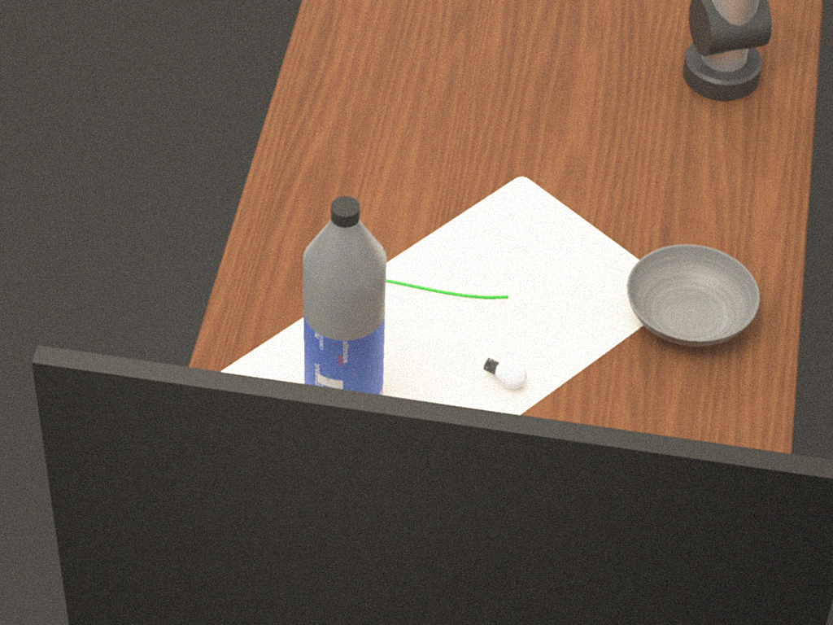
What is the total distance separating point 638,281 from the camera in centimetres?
269.6

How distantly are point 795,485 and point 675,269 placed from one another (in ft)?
2.733

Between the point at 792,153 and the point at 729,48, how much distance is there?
154 millimetres

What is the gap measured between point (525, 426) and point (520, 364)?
2.208 feet

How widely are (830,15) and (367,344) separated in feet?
6.061

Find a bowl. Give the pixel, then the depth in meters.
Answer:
(692, 295), 2.711 meters

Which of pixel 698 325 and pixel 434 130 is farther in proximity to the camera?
pixel 434 130

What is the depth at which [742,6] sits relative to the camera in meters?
2.848

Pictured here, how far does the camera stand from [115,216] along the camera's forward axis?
3.651 m

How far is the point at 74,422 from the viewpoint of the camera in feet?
6.588

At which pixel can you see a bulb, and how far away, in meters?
(507, 372), 2.590 meters

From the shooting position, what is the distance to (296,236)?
108.79 inches

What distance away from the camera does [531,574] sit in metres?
2.059

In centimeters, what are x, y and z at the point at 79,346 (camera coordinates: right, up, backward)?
(-50.6, -5.1, -346.3)

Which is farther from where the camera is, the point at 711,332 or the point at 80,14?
the point at 80,14

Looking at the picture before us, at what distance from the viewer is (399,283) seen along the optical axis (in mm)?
2710

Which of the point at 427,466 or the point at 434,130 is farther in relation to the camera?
the point at 434,130

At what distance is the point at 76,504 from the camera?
6.873 ft

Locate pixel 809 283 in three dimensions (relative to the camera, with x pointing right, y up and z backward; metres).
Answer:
(0.612, 0.045, -3.596)
